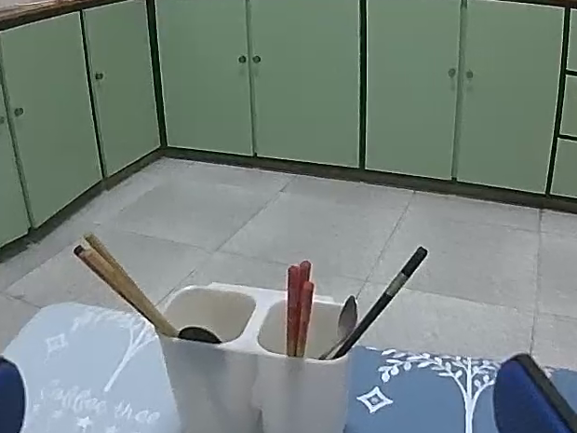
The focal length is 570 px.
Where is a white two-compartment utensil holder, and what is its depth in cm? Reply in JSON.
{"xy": [228, 386], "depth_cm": 42.7}
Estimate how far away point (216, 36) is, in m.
2.275
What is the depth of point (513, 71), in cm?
181.3
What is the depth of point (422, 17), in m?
1.884
